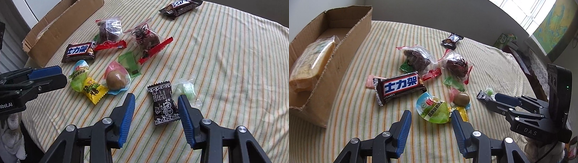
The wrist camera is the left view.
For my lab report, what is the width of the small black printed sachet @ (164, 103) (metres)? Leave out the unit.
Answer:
0.023
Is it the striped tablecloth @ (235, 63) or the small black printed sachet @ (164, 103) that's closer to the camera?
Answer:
small black printed sachet
